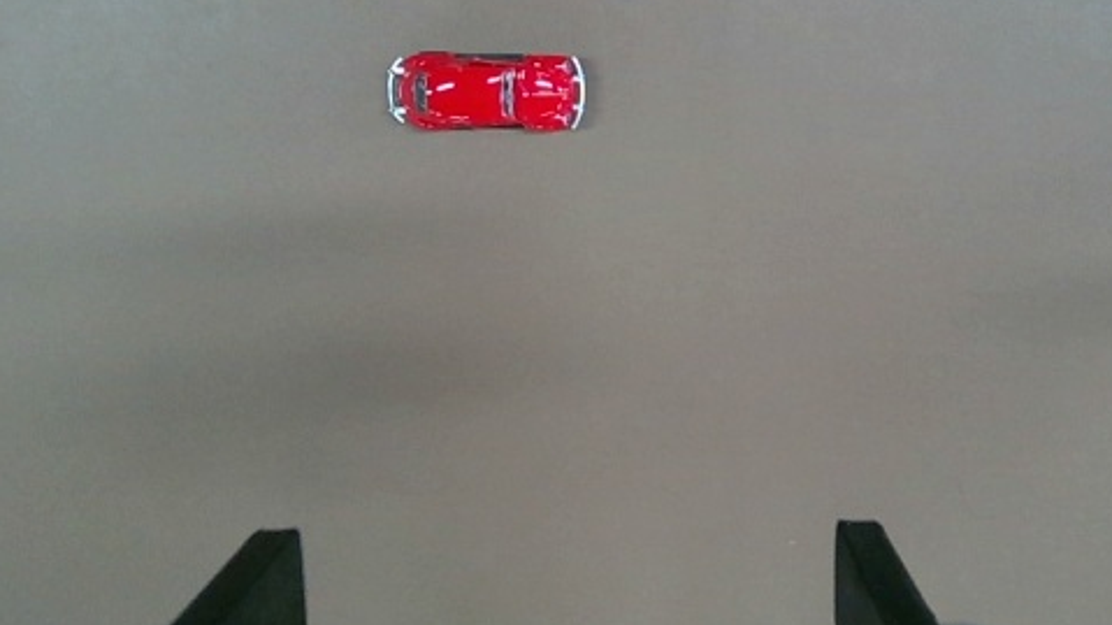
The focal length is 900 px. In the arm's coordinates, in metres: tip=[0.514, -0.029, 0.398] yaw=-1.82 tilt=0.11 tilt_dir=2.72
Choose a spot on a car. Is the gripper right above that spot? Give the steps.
Car: at (442, 91)
Where the gripper would land: (627, 172)
Gap right in the image ~ -0.105 m
Gap up in the image ~ 0.054 m
Image right, in the arm's axes = (cos(yaw), sin(yaw)) = (cos(-1.82), sin(-1.82)) = (-0.247, -0.969)
Image up, in the arm's axes = (-sin(yaw), cos(yaw)) = (0.969, -0.247)
Move = gap right * image right + gap up * image up = -0.105 * (-0.247, -0.969) + 0.054 * (0.969, -0.247) = (0.078, 0.088) m
New position = tip + move = (0.514, -0.029) + (0.078, 0.088) = (0.592, 0.059) m
Distance to move = sqrt(0.078**2 + 0.088**2) = 0.118 m
Lined up (within 0.02 m)? 0.118 >= 0.02, so no
